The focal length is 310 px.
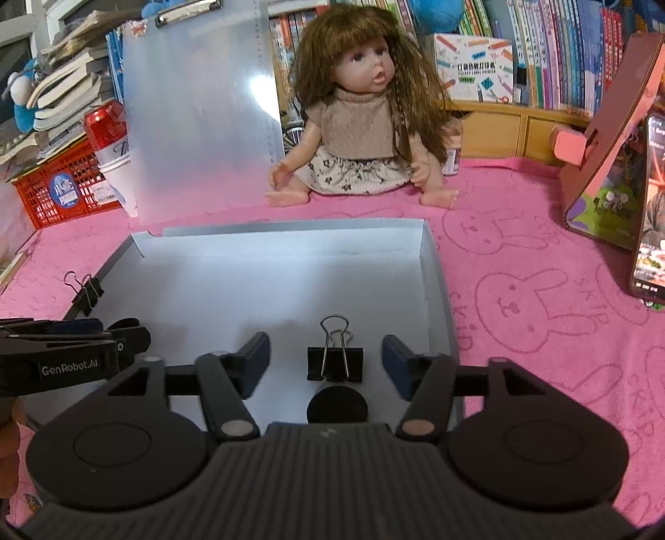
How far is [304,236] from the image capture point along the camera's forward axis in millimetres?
265

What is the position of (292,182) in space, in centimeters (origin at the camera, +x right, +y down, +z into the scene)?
(-4.3, -9.7, 36.0)

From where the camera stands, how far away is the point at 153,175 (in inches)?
14.56

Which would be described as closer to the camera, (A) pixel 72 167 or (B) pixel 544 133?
(B) pixel 544 133

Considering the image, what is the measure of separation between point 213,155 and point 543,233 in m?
0.41

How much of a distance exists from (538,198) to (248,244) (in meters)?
0.34

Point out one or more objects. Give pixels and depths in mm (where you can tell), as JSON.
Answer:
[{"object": "phone", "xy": [651, 208]}, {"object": "cardboard stand", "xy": [611, 166]}, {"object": "doll", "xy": [366, 125], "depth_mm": 324}, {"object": "black binder clip", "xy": [335, 364], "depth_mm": 177}]

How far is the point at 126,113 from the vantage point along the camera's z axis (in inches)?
13.27

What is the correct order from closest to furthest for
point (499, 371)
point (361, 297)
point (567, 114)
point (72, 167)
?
point (499, 371)
point (361, 297)
point (567, 114)
point (72, 167)

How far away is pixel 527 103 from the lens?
0.34m

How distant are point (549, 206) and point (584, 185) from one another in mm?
78

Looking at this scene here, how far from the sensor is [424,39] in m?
0.33

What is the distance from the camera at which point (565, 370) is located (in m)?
0.16

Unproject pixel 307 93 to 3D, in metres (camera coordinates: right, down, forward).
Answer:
(-0.024, -0.198, 0.320)

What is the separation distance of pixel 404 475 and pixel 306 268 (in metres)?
0.22

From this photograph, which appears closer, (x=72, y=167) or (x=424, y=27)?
(x=424, y=27)

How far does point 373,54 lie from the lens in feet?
0.86

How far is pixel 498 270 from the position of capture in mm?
239
